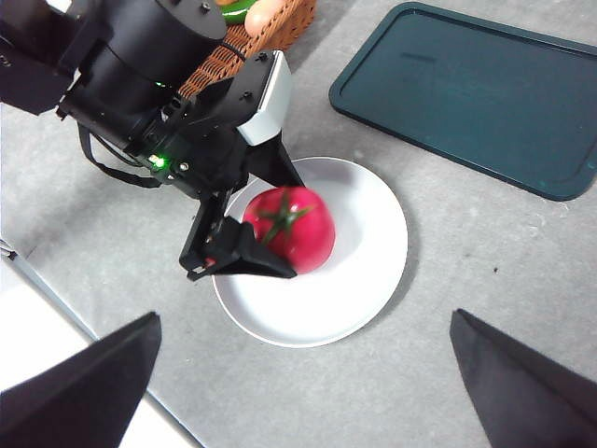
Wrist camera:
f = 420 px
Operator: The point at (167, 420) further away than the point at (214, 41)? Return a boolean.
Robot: True
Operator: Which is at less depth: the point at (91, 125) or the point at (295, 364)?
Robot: The point at (91, 125)
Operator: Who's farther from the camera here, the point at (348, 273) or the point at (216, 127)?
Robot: The point at (348, 273)
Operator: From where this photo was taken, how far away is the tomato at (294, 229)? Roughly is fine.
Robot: 34 centimeters
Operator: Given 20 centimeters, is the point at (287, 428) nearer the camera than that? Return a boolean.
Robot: False
